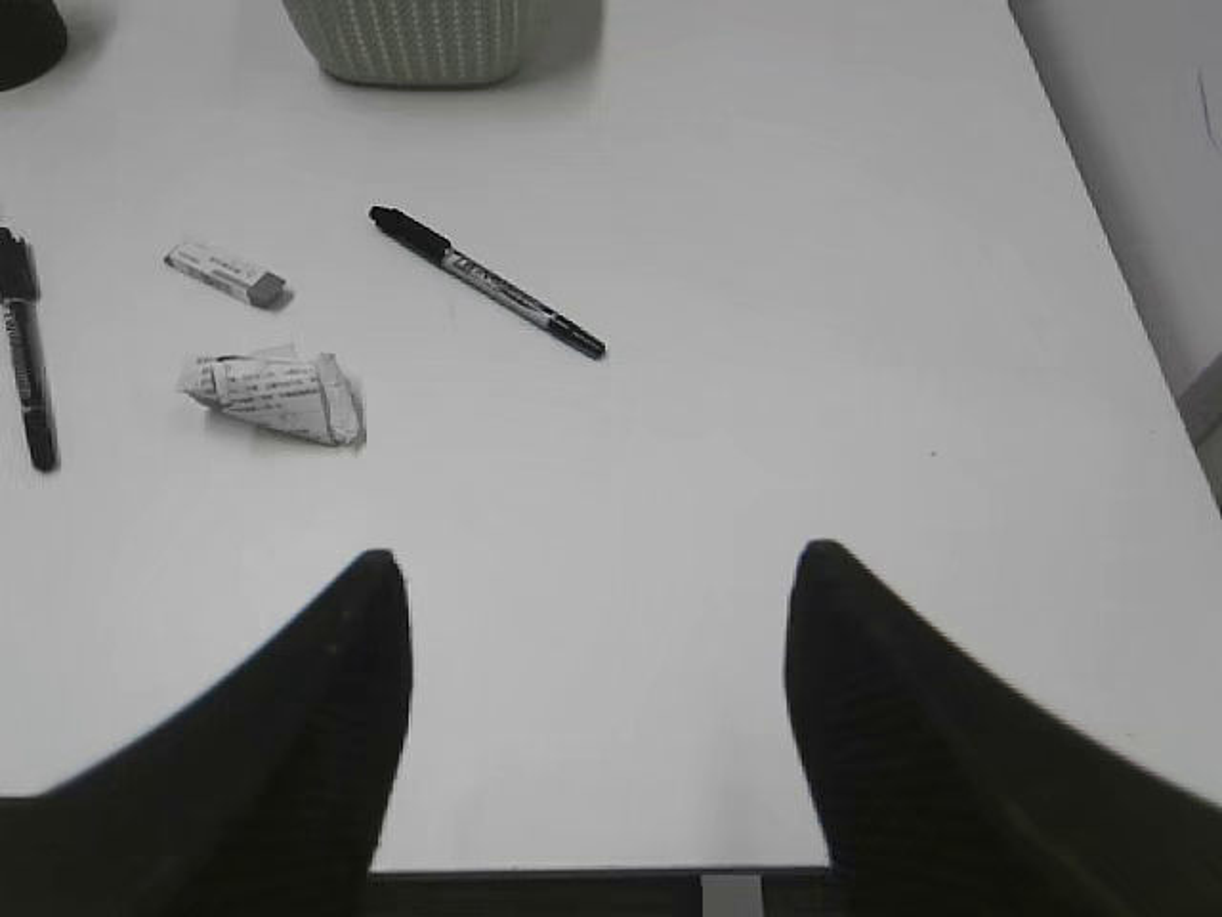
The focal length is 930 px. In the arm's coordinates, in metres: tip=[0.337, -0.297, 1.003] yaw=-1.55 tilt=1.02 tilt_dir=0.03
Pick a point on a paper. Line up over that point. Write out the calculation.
Paper: pixel (273, 390)
Where the gripper would land: (602, 887)
Error right in the image ≈ -0.129 m
Error up in the image ≈ 0.175 m
Image right, in the arm's axes = (cos(yaw), sin(yaw)) = (cos(-1.55), sin(-1.55)) = (0.021, -1.000)
Image up, in the arm's axes = (-sin(yaw), cos(yaw)) = (1.000, 0.021)
Move = error right × image right + error up × image up = -0.129 × (0.021, -1.000) + 0.175 × (1.000, 0.021) = (0.172, 0.133) m
Goal = tip + move = (0.337, -0.297) + (0.172, 0.133) = (0.509, -0.164) m
Distance to move = √(0.172² + 0.133²) = 0.217 m
Lined up before moving (within 0.02 m)? 0.217 ≥ 0.02, so no
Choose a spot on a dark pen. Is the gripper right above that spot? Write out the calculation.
Dark pen: pixel (396, 224)
Where the gripper would land: (602, 887)
Error right in the image ≈ -0.097 m
Error up in the image ≈ 0.288 m
Image right, in the arm's axes = (cos(yaw), sin(yaw)) = (cos(-1.55), sin(-1.55)) = (0.021, -1.000)
Image up, in the arm's axes = (-sin(yaw), cos(yaw)) = (1.000, 0.021)
Move = error right × image right + error up × image up = -0.097 × (0.021, -1.000) + 0.288 × (1.000, 0.021) = (0.286, 0.103) m
Goal = tip + move = (0.337, -0.297) + (0.286, 0.103) = (0.623, -0.194) m
Distance to move = √(0.286² + 0.103²) = 0.304 m
Lined up (within 0.02 m)? 0.304 ≥ 0.02, so no
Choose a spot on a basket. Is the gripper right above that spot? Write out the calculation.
Basket: pixel (384, 42)
Where the gripper would land: (602, 887)
Error right in the image ≈ -0.108 m
Error up in the image ≈ 0.385 m
Image right, in the arm's axes = (cos(yaw), sin(yaw)) = (cos(-1.55), sin(-1.55)) = (0.021, -1.000)
Image up, in the arm's axes = (-sin(yaw), cos(yaw)) = (1.000, 0.021)
Move = error right × image right + error up × image up = -0.108 × (0.021, -1.000) + 0.385 × (1.000, 0.021) = (0.383, 0.116) m
Goal = tip + move = (0.337, -0.297) + (0.383, 0.116) = (0.720, -0.181) m
Distance to move = √(0.383² + 0.116²) = 0.400 m
Lined up (within 0.02 m)? 0.400 ≥ 0.02, so no
